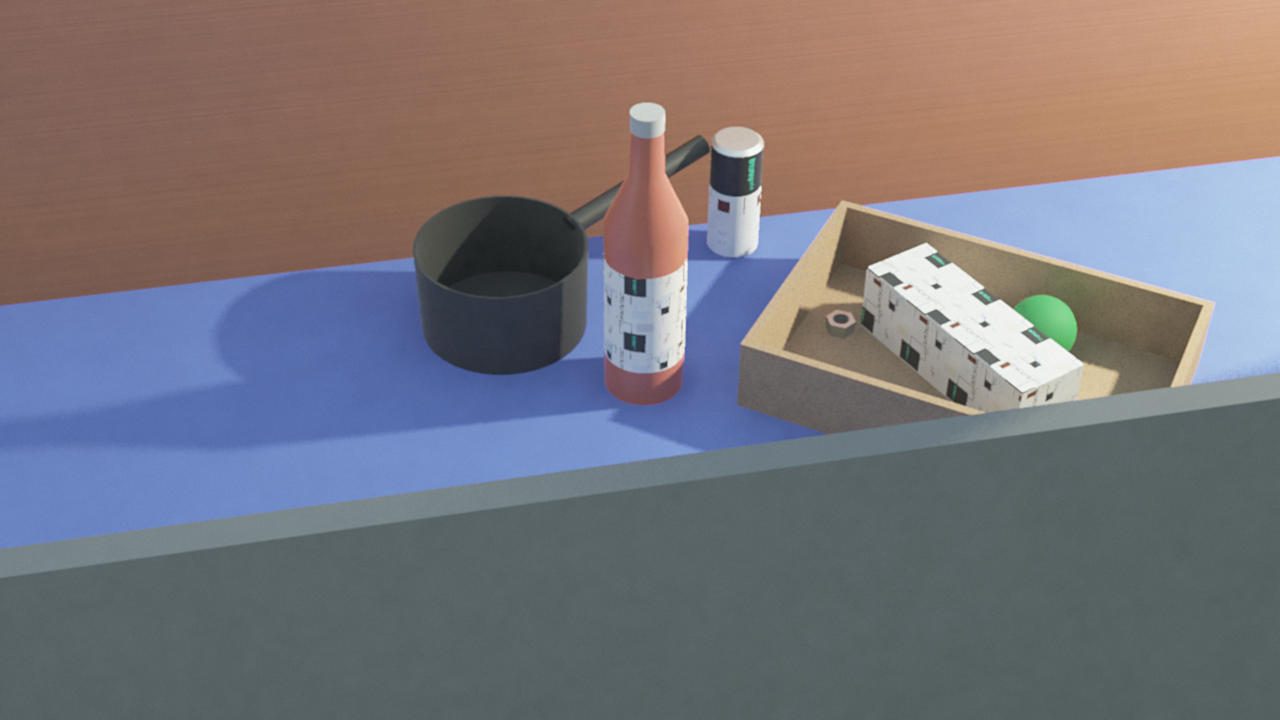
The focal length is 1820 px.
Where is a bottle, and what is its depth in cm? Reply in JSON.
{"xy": [645, 272], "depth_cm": 162.2}
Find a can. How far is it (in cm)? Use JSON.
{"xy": [734, 192], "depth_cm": 184.5}
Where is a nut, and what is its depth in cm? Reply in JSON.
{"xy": [840, 324], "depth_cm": 179.3}
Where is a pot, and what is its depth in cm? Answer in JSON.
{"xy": [507, 265], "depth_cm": 187.1}
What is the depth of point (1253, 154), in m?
2.246
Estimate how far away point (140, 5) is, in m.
1.814
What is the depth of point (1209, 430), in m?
0.981
